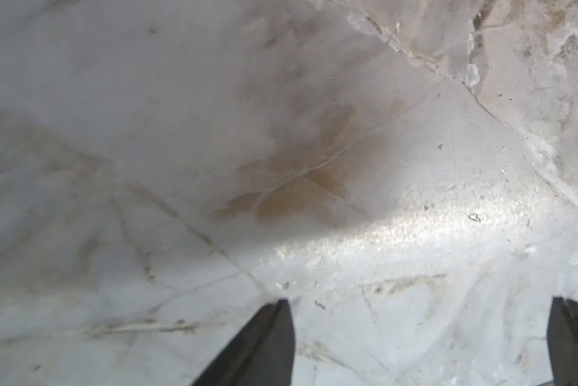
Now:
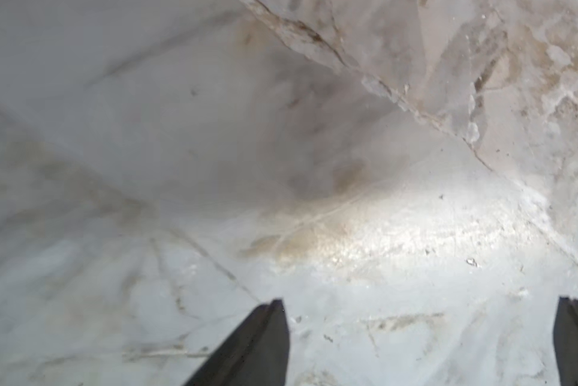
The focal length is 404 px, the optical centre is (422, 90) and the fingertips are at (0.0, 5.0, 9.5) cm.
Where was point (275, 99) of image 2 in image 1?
[249, 37]
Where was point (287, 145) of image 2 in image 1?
[265, 90]
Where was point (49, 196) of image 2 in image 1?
out of view
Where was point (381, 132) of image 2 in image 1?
[371, 75]
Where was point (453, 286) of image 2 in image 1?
[455, 244]
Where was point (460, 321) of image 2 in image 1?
[463, 282]
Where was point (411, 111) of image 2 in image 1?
[403, 51]
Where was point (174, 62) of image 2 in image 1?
out of view
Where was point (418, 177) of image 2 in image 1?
[414, 126]
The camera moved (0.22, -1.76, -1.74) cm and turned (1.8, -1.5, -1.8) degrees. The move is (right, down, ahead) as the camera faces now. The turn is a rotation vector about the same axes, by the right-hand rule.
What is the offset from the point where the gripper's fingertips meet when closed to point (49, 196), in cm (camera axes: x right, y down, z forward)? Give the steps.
Same point in image 1: out of view, so can't triangulate
Depth by eye ≈ 14.1 cm
Right of the camera ≈ -13.1 cm
Down from the camera ≈ 3.5 cm
Offset = (right, down, depth) - fingertips = (-13.1, 3.5, 14.1) - (0.0, 5.0, 9.5) = (-13.1, -1.5, 4.6) cm
Would the fingertips close on that exact spot? no
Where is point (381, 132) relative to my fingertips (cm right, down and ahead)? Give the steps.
Same point in image 1: (371, 75)
Lens distortion: small, but non-square pixels can throw off triangulation
Depth by eye ≈ 17.0 cm
Right of the camera = (x - centre x) · depth / focal length = (381 - 422) · 17.0 / 404 = -1.7 cm
Down from the camera = (y - centre y) · depth / focal length = (132 - 90) · 17.0 / 404 = 1.8 cm
Offset = (right, down, depth) - fingertips = (-1.7, 1.8, 17.0) - (0.0, 5.0, 9.5) = (-1.7, -3.2, 7.5) cm
Would the fingertips close on that exact spot? no
